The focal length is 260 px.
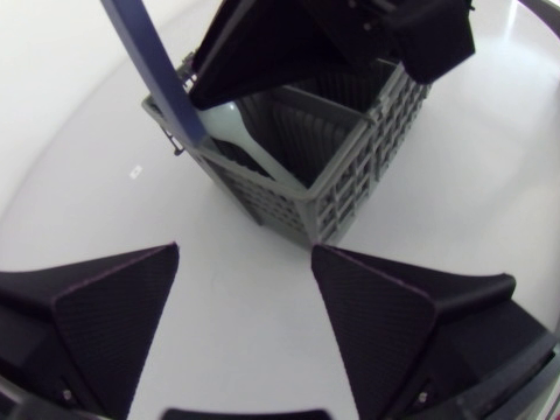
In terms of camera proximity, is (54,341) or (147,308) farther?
(147,308)

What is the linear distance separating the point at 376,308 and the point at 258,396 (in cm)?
16.4

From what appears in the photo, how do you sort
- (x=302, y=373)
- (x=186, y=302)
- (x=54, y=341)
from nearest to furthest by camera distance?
(x=54, y=341)
(x=302, y=373)
(x=186, y=302)

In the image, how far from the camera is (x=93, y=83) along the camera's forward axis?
0.466 metres

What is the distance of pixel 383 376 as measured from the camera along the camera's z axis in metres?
0.059

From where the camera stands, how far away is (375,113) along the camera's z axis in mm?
128

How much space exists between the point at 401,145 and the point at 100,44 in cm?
65.4

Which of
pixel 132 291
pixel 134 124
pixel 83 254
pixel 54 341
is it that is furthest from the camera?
pixel 134 124

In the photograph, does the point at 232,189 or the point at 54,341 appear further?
the point at 232,189

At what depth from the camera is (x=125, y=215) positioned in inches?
10.92

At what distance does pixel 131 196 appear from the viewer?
0.288 m

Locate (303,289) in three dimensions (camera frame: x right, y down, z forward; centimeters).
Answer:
(2.0, 6.3, 20.2)

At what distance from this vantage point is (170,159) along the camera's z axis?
11.65 inches

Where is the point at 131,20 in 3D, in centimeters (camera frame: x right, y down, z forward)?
(-4.9, -6.5, 6.3)

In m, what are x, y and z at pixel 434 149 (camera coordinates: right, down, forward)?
(0.153, -0.054, 0.222)

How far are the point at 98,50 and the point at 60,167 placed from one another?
304mm

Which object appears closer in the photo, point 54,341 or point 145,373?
point 54,341

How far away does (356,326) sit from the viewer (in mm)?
76

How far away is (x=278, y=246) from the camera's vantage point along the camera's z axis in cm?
22.1

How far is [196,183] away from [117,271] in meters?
0.221

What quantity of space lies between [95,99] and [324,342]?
24.56 inches

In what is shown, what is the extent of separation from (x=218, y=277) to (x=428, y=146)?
23.2 cm

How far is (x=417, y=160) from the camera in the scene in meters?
0.223
